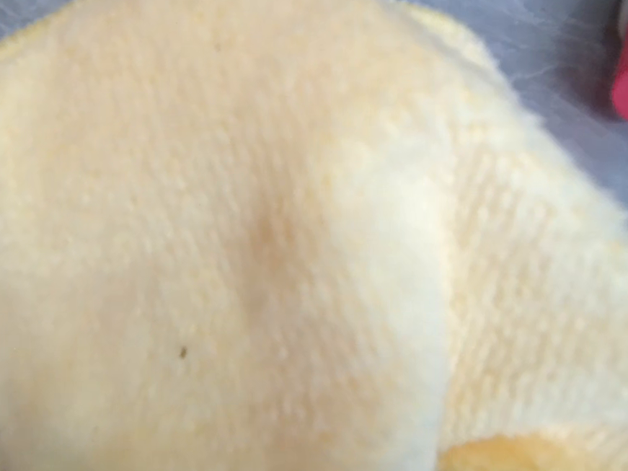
distance from the surface at (x=500, y=46) to the surface at (x=531, y=6) is roughly 15 millimetres
Straight-line distance, the surface at (x=506, y=41) to the surface at (x=503, y=382): 90 millimetres.
Relative to the camera, the surface at (x=531, y=6) sits at a depth of 143 millimetres.
The surface at (x=440, y=128) lies at roughly 74 millimetres from the camera.
